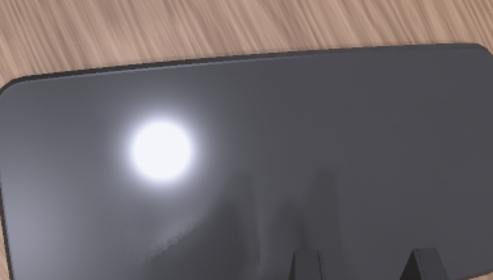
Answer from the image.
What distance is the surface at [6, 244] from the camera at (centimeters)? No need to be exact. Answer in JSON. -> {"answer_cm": 12}
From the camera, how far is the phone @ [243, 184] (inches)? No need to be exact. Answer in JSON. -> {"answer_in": 5}
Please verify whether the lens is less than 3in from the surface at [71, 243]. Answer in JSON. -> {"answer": false}
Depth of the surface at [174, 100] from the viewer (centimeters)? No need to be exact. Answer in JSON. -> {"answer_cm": 12}
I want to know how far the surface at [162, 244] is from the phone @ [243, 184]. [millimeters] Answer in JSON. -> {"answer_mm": 24}
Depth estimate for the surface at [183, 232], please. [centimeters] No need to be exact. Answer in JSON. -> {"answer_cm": 12}
